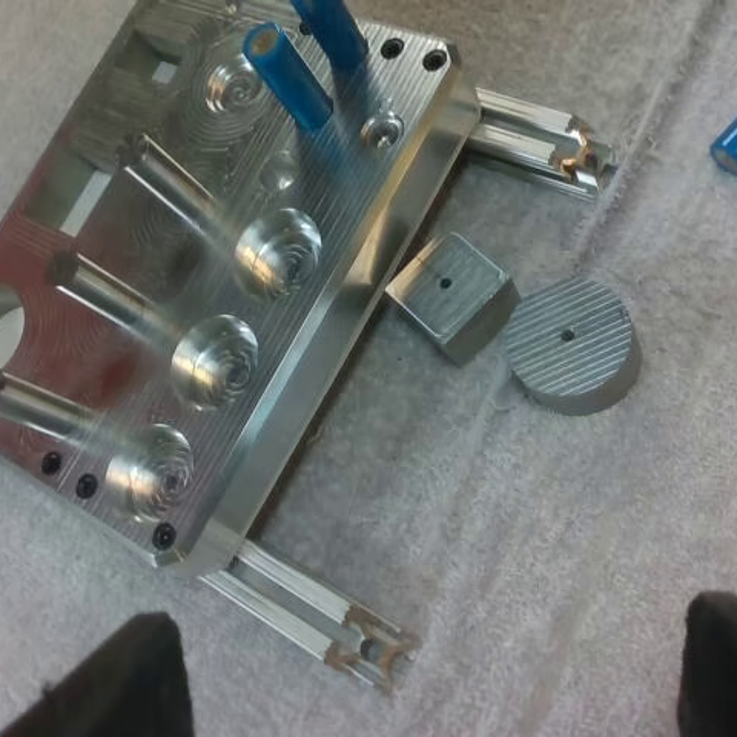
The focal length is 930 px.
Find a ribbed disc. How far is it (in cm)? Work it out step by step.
Position in the image: (571, 343)
Edge pixels: (547, 287), (596, 410)
Apparent size = sqrt((596 - 547)^2 + (410 - 287)^2) = 132 px
Actual size: about 5.2 cm
Distance from the camera = focal length * actual size / apparent size = 930 * 5.2 / 132 = 36.6 cm
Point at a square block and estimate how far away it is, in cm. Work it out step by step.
Position in the image: (450, 294)
Edge pixels: (416, 256), (496, 335)
Apparent size = sqrt((496 - 416)^2 + (335 - 256)^2) = 112 px
Actual size: about 4.8 cm
Distance from the camera = focal length * actual size / apparent size = 930 * 4.8 / 112 = 39.9 cm
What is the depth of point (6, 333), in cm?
45.9
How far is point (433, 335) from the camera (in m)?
0.388
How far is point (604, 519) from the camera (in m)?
0.365
